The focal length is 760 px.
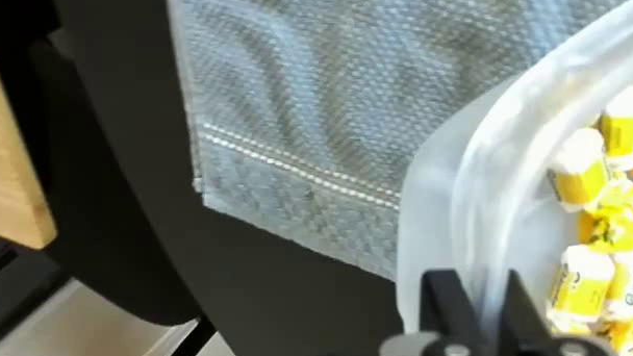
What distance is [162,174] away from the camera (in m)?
0.527

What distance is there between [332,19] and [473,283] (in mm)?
246

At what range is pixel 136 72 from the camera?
487 mm

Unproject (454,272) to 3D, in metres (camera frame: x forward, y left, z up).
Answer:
(0.163, -0.030, -0.020)

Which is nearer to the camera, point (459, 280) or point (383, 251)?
point (459, 280)

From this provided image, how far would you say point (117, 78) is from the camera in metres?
0.499

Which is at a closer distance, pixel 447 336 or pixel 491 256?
pixel 447 336

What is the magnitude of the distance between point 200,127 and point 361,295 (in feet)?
0.477

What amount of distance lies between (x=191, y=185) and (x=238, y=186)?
0.142 ft

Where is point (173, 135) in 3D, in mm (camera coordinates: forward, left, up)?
(498, 92, 26)

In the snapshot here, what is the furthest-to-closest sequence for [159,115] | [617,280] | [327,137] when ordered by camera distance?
1. [159,115]
2. [327,137]
3. [617,280]

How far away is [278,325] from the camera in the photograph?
549mm

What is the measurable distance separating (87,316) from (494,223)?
159.9 centimetres

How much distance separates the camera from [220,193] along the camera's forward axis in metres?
0.504

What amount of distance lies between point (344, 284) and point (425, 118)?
0.145m

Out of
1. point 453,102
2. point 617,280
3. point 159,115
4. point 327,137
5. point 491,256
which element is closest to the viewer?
point 491,256

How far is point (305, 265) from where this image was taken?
0.497 m

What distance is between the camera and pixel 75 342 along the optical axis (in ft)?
5.268

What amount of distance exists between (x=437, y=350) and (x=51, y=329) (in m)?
1.601

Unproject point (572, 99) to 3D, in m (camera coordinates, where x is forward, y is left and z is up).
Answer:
(0.164, -0.055, 0.017)

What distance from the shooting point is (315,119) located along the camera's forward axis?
42.5 centimetres

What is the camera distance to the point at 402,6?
1.180 ft

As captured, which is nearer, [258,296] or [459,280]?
[459,280]
